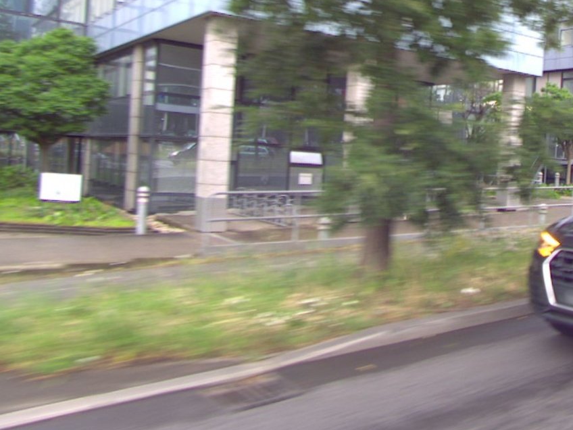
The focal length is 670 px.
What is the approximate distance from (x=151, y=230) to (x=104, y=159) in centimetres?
1121

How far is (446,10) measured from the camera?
637 cm

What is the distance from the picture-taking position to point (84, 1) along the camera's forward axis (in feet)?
106

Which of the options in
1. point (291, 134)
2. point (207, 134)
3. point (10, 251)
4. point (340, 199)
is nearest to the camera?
point (340, 199)

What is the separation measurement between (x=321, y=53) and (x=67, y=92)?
18.2m

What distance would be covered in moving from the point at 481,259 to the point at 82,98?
18343 mm

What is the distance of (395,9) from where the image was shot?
609 centimetres

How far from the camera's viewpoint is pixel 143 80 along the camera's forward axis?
2623cm

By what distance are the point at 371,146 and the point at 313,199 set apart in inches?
37.2

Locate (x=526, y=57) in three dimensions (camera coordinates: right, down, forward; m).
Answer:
(9.34, -5.90, 24.84)

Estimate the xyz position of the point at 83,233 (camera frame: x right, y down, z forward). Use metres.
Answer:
(-5.43, 0.43, 19.93)

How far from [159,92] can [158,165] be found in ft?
8.29

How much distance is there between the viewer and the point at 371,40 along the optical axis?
6.41 m

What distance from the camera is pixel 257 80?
307 inches

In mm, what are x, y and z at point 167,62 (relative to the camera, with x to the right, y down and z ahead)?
(-5046, -6406, 30306)

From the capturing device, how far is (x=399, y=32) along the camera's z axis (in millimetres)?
6579

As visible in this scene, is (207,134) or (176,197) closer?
(207,134)

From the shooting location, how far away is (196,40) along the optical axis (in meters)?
25.0

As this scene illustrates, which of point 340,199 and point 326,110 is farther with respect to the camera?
point 326,110

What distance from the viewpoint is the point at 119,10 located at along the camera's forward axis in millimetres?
27164

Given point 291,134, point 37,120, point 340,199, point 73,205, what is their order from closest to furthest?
point 340,199
point 291,134
point 73,205
point 37,120

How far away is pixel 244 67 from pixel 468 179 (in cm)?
294
